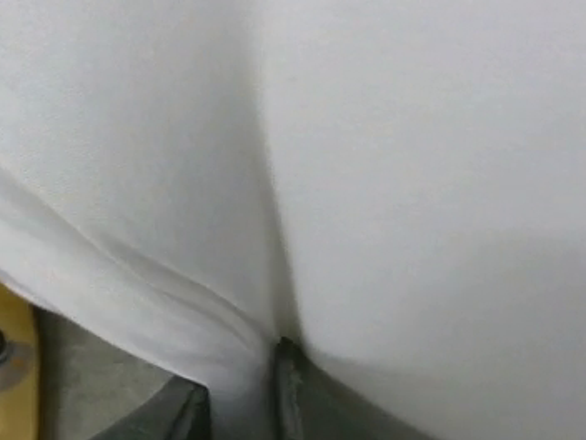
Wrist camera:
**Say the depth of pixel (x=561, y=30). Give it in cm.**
About 11.1 cm.

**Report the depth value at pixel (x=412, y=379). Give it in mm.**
About 132 mm.

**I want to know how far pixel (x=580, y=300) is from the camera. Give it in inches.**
About 4.5 in.

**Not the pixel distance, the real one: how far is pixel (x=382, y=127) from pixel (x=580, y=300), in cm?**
About 4.8 cm.

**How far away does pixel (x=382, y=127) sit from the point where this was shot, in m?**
About 0.127 m.

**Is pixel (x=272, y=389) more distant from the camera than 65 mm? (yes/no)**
Yes.

